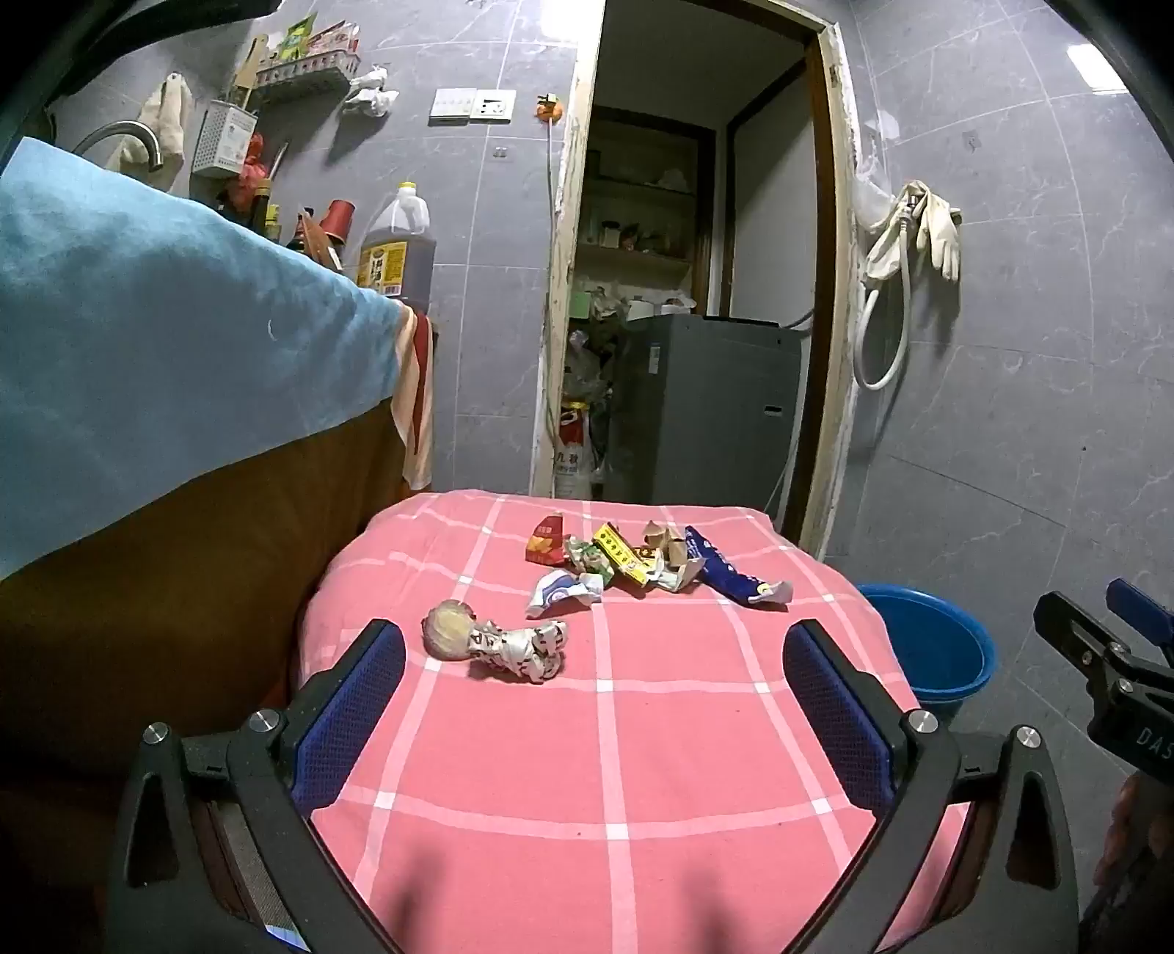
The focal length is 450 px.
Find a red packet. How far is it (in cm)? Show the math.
Pixel: (544, 548)
Edge pixels: (545, 517), (545, 564)
Size in the image = 564 - 517 = 47 px
True size ≈ 4.3 cm
Distance from the camera = focal length * true size / size in the image = 450 * 4.3 / 47 = 41.2 cm
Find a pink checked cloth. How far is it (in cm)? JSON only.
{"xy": [654, 800], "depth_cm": 18.0}
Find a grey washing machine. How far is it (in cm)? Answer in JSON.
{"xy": [706, 392], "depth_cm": 130.0}
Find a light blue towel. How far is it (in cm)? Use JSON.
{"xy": [238, 323], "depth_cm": 16.7}
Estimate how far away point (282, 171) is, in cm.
60.8
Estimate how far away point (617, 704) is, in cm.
24.5
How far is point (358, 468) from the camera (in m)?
0.430
